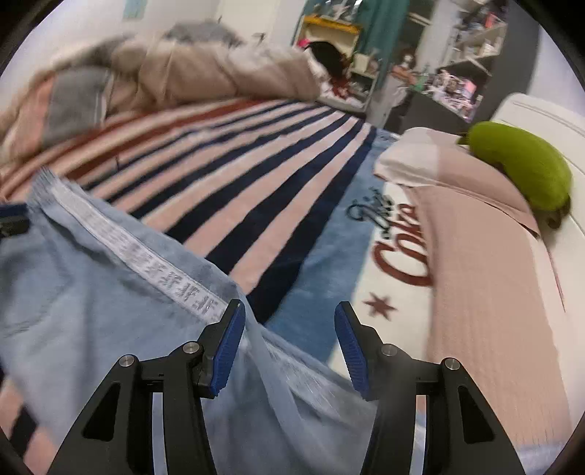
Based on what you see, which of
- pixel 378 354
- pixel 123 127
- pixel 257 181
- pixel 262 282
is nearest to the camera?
pixel 378 354

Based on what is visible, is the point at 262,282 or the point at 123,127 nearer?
the point at 262,282

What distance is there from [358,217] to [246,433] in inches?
12.77

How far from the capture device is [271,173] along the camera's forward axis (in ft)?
1.236

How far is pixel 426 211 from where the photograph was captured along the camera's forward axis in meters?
0.370

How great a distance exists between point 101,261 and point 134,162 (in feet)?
0.800

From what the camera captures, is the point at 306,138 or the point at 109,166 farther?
the point at 306,138

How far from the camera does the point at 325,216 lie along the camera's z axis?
32.8 centimetres

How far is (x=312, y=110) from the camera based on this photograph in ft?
2.600

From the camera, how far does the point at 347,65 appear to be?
141.9 cm

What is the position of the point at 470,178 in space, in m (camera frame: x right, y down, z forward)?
(0.419, -0.159, 0.366)

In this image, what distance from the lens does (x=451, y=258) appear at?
0.254m

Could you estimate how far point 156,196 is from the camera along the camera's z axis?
277mm

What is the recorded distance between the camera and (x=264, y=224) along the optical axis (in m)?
0.287

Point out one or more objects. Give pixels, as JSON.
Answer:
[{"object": "pants", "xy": [91, 311]}]

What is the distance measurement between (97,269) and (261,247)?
0.618 ft

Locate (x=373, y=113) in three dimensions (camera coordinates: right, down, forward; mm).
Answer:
(1025, -1587, 2147)

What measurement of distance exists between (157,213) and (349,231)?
265 mm
